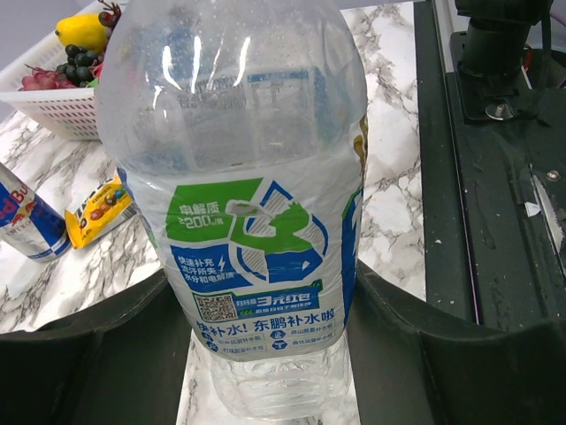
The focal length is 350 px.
**the depth at the point at column 137, row 153? I need it in inches. Tell me briefly.**
Depth: 3 inches.

**Estimate how far from the lens the point at column 130, row 103 is. I need it in inches. Tell me briefly.**
That's 3 inches.

**How far from the camera would you say the point at column 441, row 97 is? I need it in inches. Tell me briefly.**
Looks like 17 inches.

**Give me the depth of the point at column 204, row 193. I need it in inches. Tell me briefly.**
It's about 3 inches away.

**Guess how far the point at column 379, row 324 is from the lens. I need it in inches. Tell me briefly.**
Its depth is about 3 inches.

**Does the point at column 293, row 362 sit beyond the 4 inches mark from the camera?**
Yep

